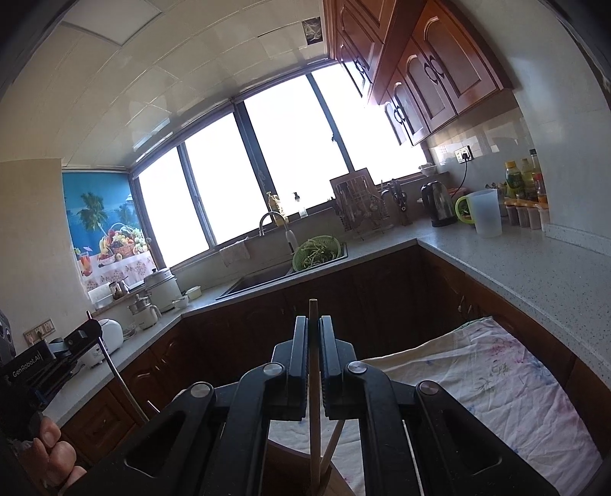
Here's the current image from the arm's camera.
Seen from the camera, the spot at [464, 351] lies at a depth of 1.1 feet.
Measured from the camera, the spot at [340, 249] is 4.3 feet away.
The spot at [158, 308] sits 4.7 feet from the camera.
The photo places the spot at [361, 373] at a depth of 0.2 feet.
The camera is separated from the spot at [203, 141] by 5.8 feet.
The photo places the spot at [313, 71] at a depth of 4.9 feet.
Measured point to point, the spot at [340, 249] and the spot at [313, 71] are 5.1 feet apart.
The camera is separated from the spot at [420, 164] by 5.2 feet.
